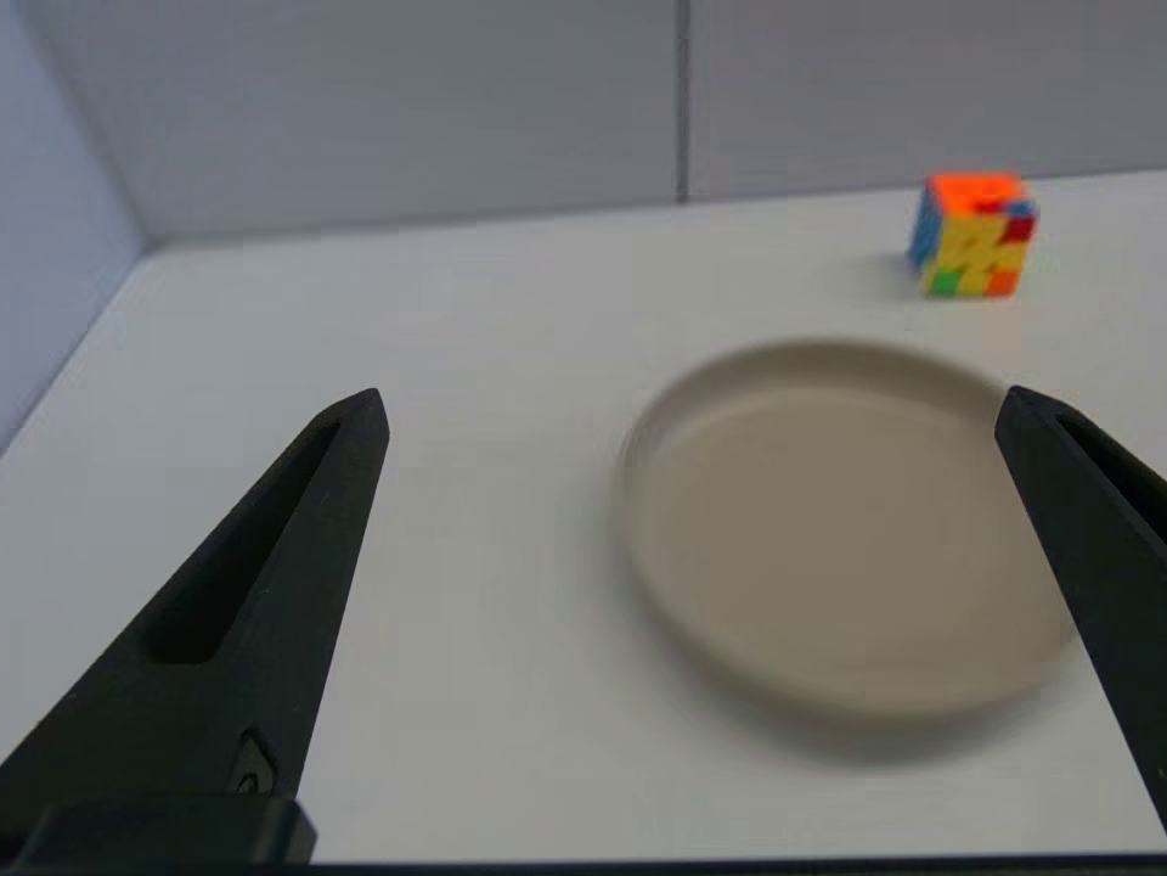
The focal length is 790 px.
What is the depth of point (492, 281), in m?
0.532
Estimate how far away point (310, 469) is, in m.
0.097
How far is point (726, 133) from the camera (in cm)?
56.8
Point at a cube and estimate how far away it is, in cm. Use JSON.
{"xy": [975, 226], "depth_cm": 46.7}
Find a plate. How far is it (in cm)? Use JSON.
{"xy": [840, 561], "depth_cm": 34.6}
